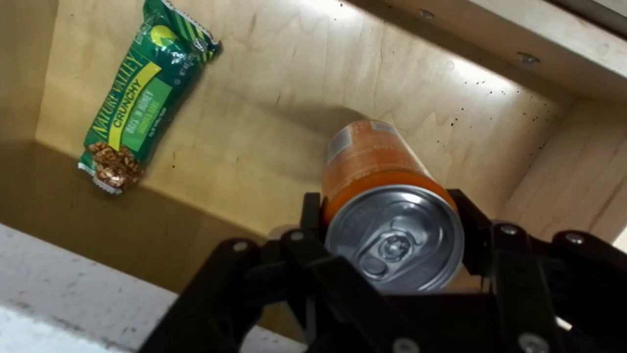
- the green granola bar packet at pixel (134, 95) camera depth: 23.3 cm
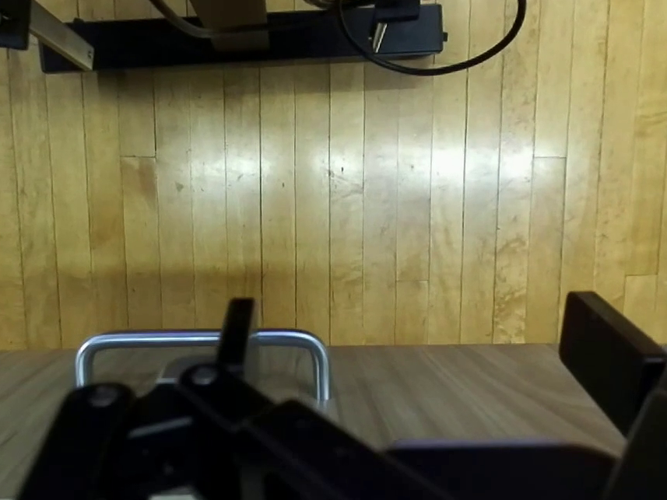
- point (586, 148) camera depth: 96.2 cm
